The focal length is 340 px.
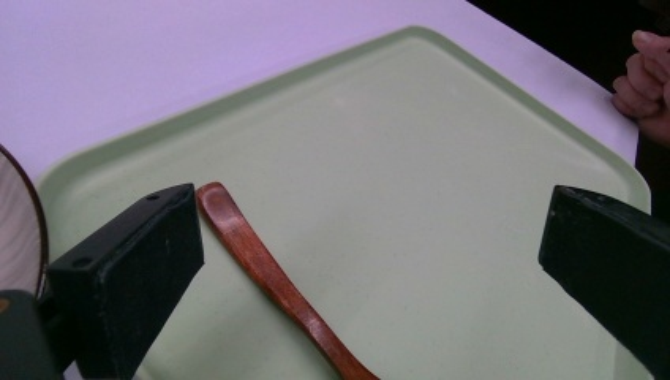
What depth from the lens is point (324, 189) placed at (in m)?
0.197

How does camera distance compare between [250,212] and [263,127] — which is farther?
[263,127]

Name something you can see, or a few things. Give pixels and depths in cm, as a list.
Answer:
- tray [411, 159]: 23.8 cm
- spoon [267, 273]: 15.1 cm

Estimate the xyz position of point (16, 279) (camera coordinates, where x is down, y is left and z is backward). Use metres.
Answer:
(0.027, 0.097, -0.104)

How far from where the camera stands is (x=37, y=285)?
0.094 m

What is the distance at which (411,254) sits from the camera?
0.620ft

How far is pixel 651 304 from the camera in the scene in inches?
2.49

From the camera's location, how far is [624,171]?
1.031 ft

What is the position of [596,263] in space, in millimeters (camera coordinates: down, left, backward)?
(16, -57, -74)

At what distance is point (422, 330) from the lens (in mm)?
163

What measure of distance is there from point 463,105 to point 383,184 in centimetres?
14.5

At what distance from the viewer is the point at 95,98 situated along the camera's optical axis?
18.8cm

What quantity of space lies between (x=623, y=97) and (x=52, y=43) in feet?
1.866

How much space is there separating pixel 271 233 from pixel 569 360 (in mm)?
170

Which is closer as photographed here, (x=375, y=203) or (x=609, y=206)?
(x=609, y=206)

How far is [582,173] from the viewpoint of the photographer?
301 mm

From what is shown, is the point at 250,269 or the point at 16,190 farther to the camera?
the point at 250,269

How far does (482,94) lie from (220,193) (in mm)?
276
